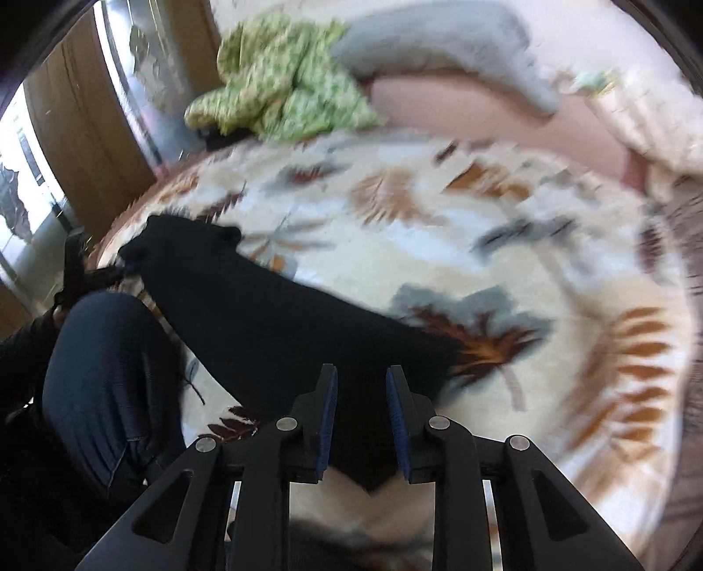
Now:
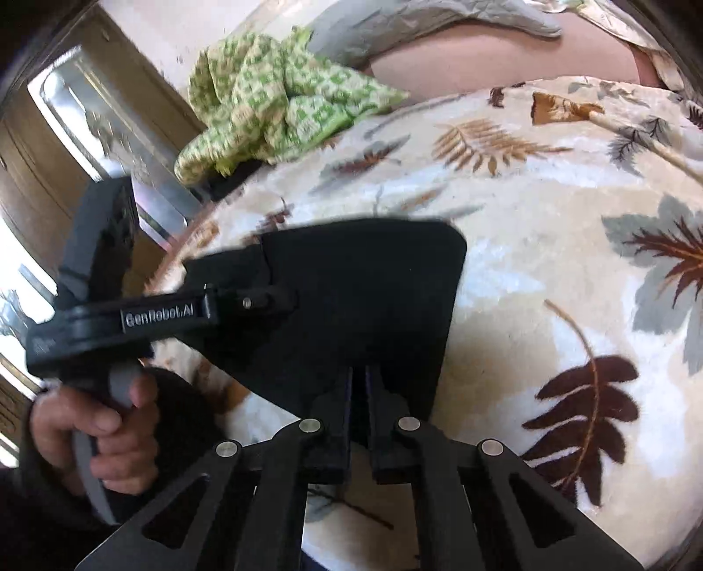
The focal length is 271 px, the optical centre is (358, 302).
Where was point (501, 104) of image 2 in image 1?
[442, 161]
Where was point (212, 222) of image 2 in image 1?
[196, 173]
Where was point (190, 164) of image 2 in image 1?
[197, 115]
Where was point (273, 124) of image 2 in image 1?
[271, 109]
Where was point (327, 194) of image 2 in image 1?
[268, 195]
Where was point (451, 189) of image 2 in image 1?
[330, 226]
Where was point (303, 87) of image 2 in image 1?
[307, 85]
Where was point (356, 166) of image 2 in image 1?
[301, 177]
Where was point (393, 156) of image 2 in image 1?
[327, 180]
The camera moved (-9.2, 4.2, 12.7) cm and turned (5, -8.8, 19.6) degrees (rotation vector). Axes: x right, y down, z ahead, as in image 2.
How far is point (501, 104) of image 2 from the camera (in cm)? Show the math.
Match in image 1: (442, 161)
Lens distortion: too large to triangulate
Depth by eye ≈ 28.0 cm
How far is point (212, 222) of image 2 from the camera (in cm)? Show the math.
Match in image 1: (196, 173)
Lens distortion: too large to triangulate
Depth by eye ≈ 54.1 cm
